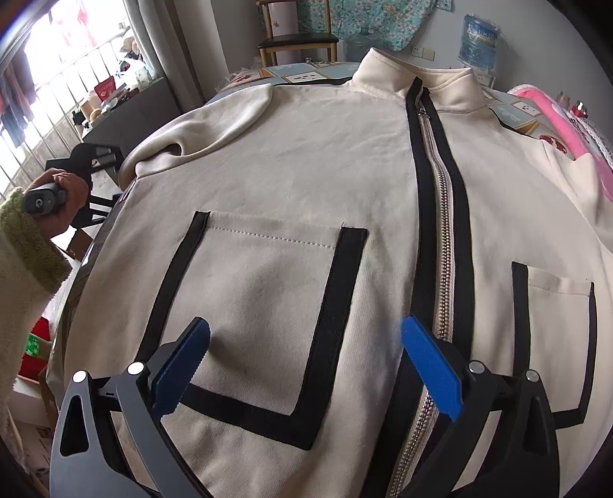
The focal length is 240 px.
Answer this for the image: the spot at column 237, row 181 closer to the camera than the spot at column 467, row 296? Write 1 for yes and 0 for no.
0
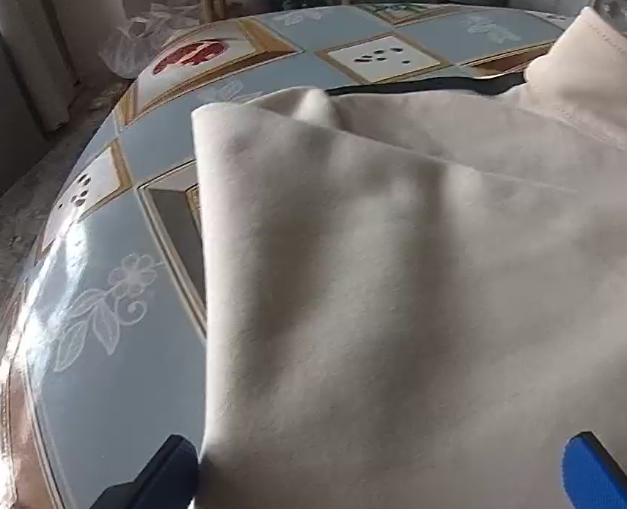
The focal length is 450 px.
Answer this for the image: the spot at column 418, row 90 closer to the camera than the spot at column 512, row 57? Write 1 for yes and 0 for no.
1
